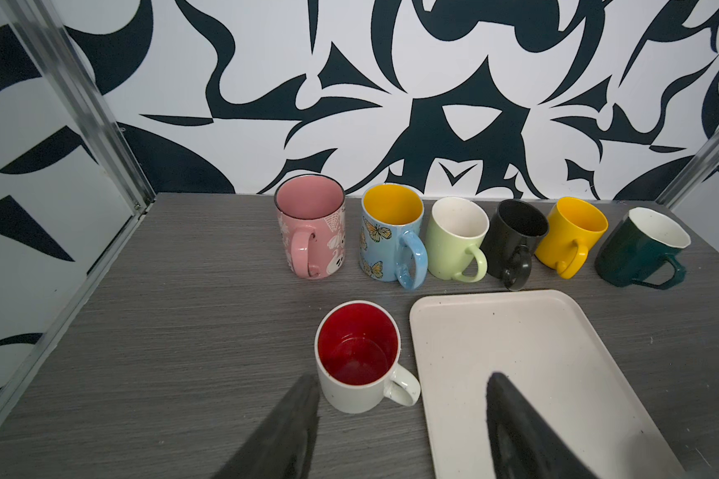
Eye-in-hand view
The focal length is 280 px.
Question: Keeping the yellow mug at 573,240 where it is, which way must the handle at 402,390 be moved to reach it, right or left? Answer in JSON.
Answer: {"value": "right"}

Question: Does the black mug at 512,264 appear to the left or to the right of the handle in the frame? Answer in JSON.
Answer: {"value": "right"}

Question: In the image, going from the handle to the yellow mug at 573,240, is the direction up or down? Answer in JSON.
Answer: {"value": "up"}

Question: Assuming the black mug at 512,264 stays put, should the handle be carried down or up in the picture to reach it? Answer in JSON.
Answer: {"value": "up"}

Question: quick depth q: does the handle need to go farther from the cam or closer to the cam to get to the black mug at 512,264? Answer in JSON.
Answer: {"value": "farther"}

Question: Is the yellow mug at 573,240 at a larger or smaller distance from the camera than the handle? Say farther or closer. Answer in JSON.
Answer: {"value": "farther"}

